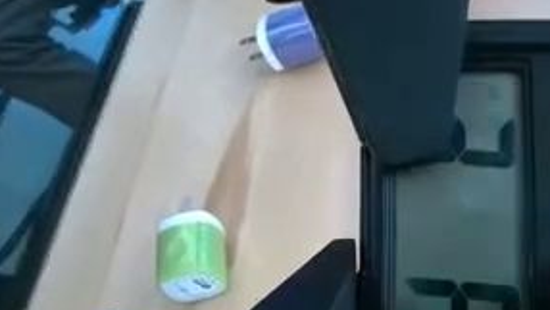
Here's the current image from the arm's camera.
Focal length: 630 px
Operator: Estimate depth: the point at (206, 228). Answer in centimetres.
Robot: 32.1 cm
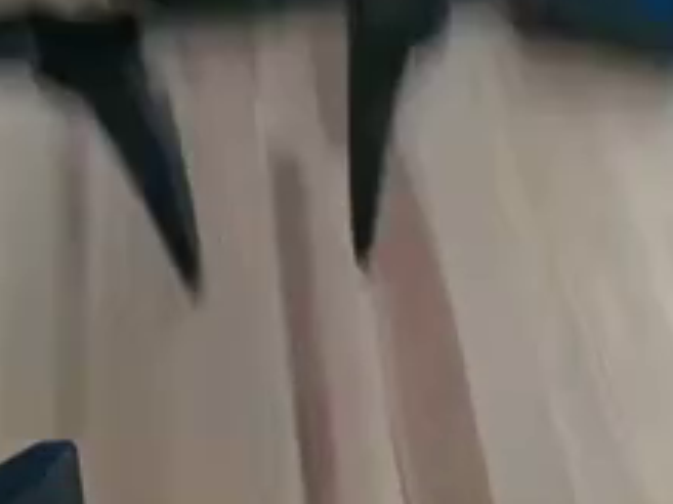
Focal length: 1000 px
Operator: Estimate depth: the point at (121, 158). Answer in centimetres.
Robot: 30.6 cm
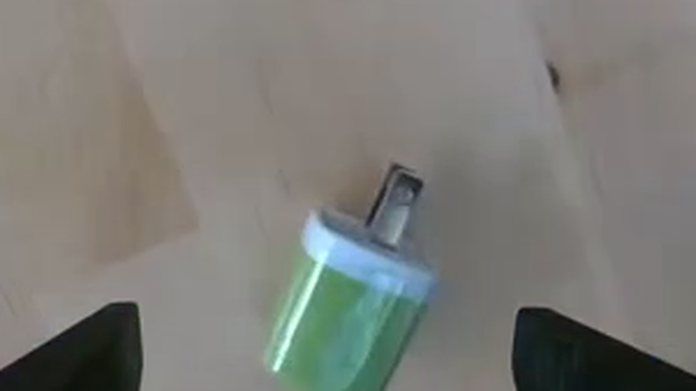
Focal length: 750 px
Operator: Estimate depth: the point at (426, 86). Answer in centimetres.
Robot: 18.0 cm
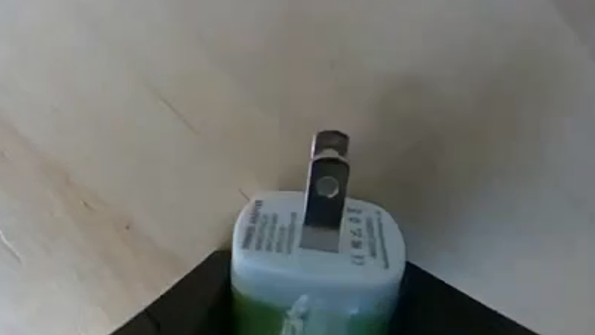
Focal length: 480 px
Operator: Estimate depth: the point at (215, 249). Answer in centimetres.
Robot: 10.0 cm
